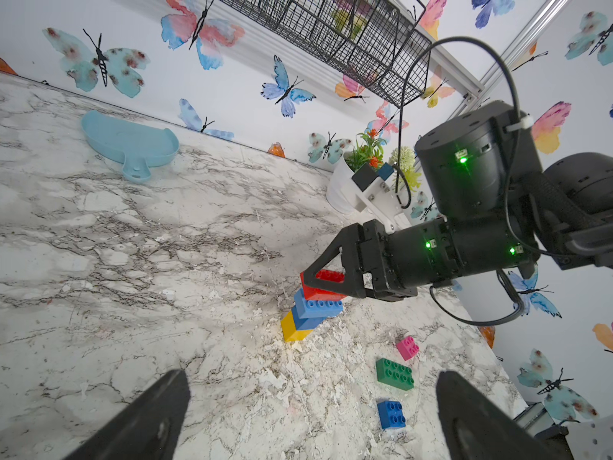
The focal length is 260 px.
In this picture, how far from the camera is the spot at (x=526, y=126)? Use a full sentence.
From the look of it, the spot at (x=526, y=126) is 15.3 cm from the camera.

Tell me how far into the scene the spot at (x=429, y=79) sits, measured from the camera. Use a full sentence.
Seen from the camera, the spot at (x=429, y=79) lies at a depth of 74.6 cm.

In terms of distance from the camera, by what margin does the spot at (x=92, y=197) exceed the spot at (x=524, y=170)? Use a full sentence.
Measured from the camera, the spot at (x=92, y=197) sits behind the spot at (x=524, y=170) by 22.2 cm.

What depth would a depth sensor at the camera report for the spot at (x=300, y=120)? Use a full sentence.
In camera coordinates, the spot at (x=300, y=120) has a depth of 72.7 cm.

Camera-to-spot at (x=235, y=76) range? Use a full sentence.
The distance between the lens and the spot at (x=235, y=76) is 60.5 cm.

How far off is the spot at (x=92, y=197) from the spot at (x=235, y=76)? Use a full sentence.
The vector from the spot at (x=235, y=76) to the spot at (x=92, y=197) has a length of 39.2 cm.

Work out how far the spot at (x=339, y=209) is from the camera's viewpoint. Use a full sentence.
The spot at (x=339, y=209) appears at a camera distance of 69.6 cm.

